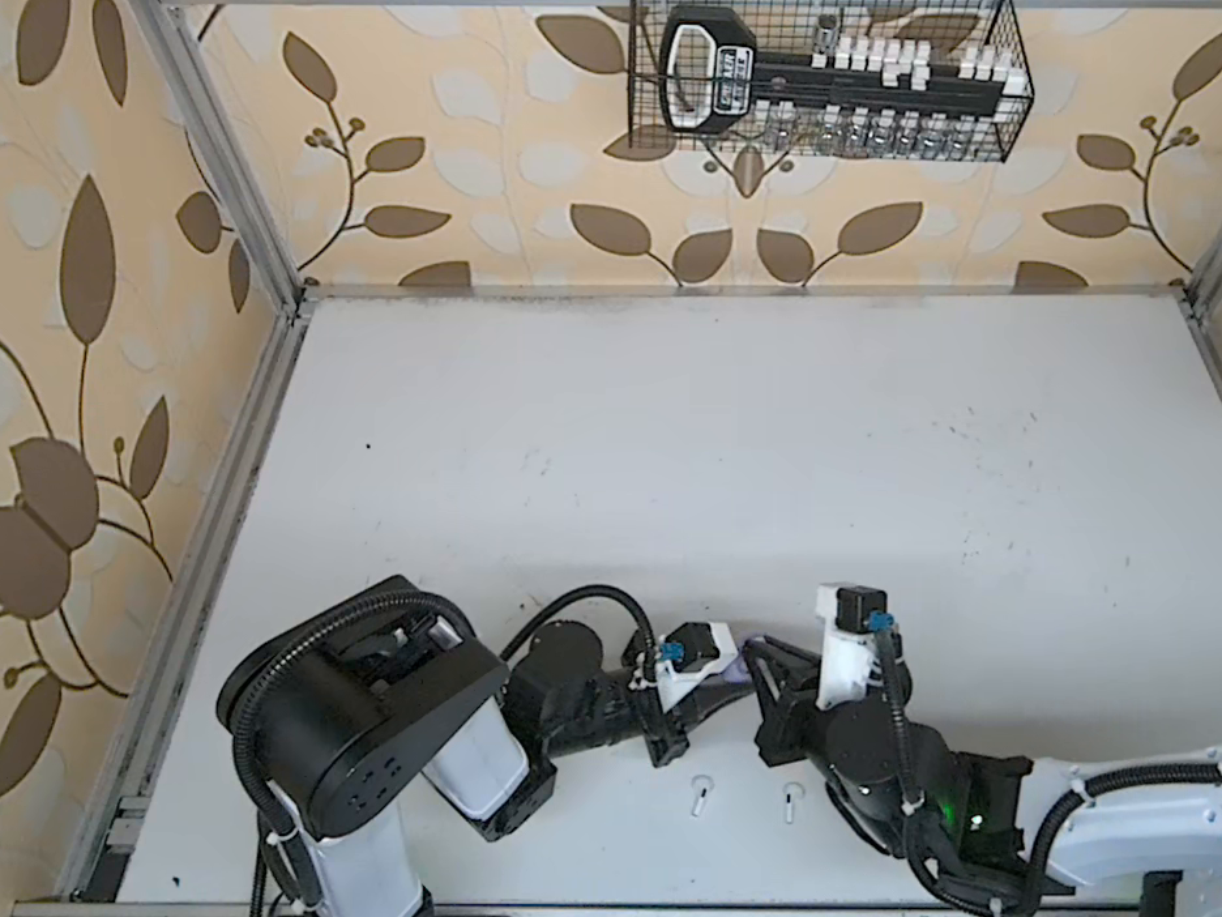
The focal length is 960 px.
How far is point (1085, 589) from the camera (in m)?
0.963
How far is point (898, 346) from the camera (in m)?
1.193
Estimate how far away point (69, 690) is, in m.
0.853
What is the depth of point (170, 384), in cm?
100.6
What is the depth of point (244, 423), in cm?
116.0
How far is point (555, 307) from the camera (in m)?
1.220
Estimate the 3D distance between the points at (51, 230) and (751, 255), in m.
0.746
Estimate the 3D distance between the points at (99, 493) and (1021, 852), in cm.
83.2
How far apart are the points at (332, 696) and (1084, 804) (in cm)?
43.2
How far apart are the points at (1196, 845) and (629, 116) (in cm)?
67.7
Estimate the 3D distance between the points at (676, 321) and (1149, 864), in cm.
81.5
